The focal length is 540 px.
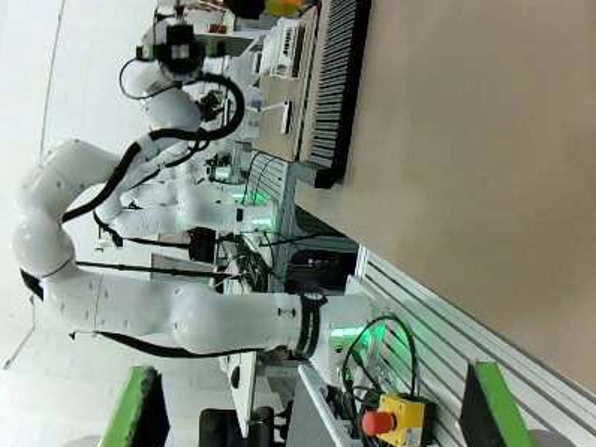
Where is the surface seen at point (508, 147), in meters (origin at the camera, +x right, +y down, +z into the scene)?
(0.186, -0.068, 0.449)

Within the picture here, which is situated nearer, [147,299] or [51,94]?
[147,299]

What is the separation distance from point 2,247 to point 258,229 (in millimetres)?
3718

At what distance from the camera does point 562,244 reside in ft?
1.206

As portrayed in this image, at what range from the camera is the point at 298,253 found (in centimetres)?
240.9

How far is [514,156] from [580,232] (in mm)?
112

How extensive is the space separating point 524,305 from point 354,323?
644mm

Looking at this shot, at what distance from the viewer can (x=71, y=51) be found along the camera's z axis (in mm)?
4411

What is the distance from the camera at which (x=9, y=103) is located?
172.55 inches

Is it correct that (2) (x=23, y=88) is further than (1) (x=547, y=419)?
Yes

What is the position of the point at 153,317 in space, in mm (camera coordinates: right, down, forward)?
(-263, 172, 947)

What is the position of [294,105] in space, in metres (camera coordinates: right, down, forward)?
(-0.014, -0.459, 2.055)

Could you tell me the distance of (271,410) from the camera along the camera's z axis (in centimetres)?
270.0

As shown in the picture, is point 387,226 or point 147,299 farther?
point 147,299

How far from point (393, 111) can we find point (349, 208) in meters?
0.189

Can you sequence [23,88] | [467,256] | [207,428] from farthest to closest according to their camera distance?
[23,88] → [207,428] → [467,256]

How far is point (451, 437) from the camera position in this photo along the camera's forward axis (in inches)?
28.52

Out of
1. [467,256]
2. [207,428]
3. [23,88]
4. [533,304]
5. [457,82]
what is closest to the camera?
[533,304]

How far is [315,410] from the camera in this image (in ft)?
3.766

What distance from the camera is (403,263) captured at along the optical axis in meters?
0.630

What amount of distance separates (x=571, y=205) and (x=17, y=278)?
5.391 m

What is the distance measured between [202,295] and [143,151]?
1.034 feet

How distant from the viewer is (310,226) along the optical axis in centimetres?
222.6
